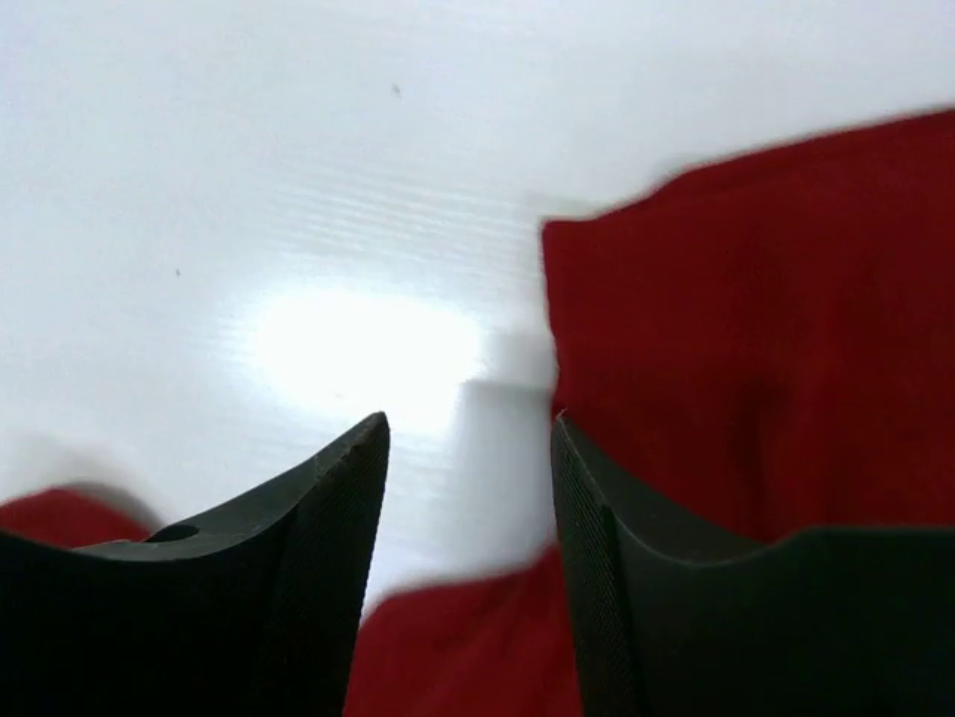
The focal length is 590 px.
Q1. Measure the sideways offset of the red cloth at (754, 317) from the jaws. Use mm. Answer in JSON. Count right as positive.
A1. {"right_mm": 86}

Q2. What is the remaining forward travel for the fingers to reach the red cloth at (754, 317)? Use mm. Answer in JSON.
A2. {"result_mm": 42}

